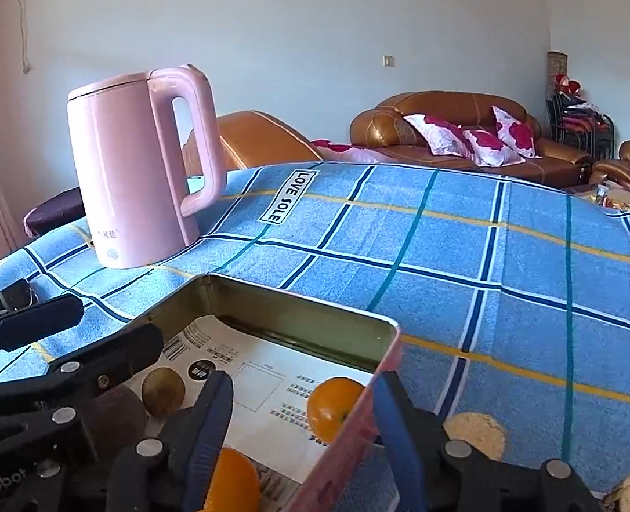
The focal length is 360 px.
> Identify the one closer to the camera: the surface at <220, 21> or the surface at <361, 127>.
surface at <220, 21>
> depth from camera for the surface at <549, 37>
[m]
2.97
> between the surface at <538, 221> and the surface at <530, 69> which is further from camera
surface at <530, 69>
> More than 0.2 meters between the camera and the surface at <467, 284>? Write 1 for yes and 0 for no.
1
